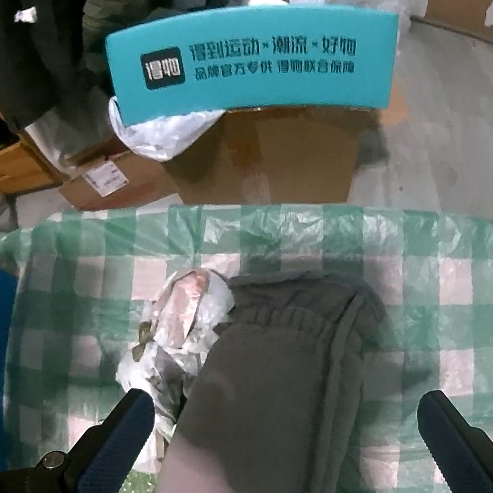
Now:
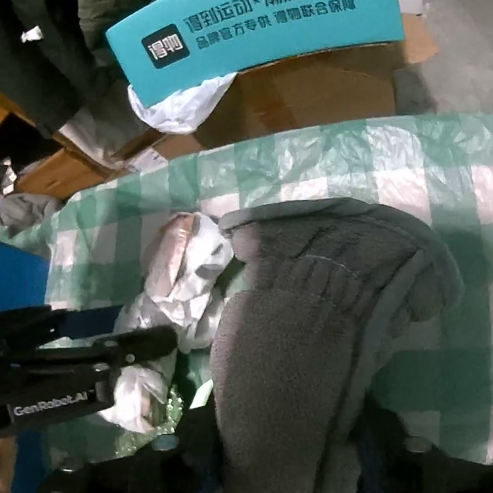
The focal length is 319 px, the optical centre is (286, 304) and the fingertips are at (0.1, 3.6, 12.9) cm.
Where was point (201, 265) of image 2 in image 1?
[217, 323]
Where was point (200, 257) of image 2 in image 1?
[215, 314]
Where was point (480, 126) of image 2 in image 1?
[453, 225]
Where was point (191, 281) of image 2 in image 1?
[207, 336]
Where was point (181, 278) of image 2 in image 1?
[193, 331]
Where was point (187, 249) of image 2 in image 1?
[200, 305]
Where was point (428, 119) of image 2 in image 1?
[412, 214]
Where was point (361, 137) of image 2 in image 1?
[357, 223]
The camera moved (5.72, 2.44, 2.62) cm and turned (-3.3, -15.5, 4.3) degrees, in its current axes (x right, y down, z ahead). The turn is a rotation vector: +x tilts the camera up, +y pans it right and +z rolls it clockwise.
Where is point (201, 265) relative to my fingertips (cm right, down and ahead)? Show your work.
In image 1: (217, 323)
Lens distortion: small
Corrected for the turn = (217, 323) rotated by (3.3, 15.5, -4.3) degrees = (305, 306)
Disparity in x = 305 - 201 = 104 px
Pixels from centre = 305 - 286 = 19 px
Depth = (focal length * move right - pixels from centre * move ahead) / disparity = (319 * 5.72 - 19 * 2.62) / 104 = (1824.68 - 49.78) / 104 = 1774.9 / 104 = 17.1 cm
Right of the camera ≈ -4.7 cm
Down from the camera ≈ -2.2 cm
From the fingertips = (right, down, depth) - fingertips = (-4.7, -2.2, 17.1) - (0.1, 3.6, 12.9) = (-4.8, -5.8, 4.2) cm
Would the fingertips close on that exact spot? no
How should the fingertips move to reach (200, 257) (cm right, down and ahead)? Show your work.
In image 1: (215, 314)
Lens distortion: small
Corrected for the turn = (215, 314) rotated by (3.3, 15.5, -4.3) degrees = (303, 297)
Disparity in x = 303 - 200 = 103 px
Pixels from centre = 303 - 286 = 17 px
Depth = (focal length * move right - pixels from centre * move ahead) / disparity = (319 * 5.72 - 17 * 2.62) / 103 = (1824.68 - 44.54) / 103 = 1780.14 / 103 = 17.3 cm
Right of the camera = (x - centre x) * depth / focal length = (200 - 286) * 17.3 / 319 = -4.7 cm
Down from the camera = (y - centre y) * depth / focal length = (257 - 304) * 17.3 / 319 = -2.5 cm
From the fingertips = (right, down, depth) - fingertips = (-4.7, -2.5, 17.3) - (0.1, 3.6, 12.9) = (-4.8, -6.1, 4.4) cm
Would the fingertips close on that exact spot? no
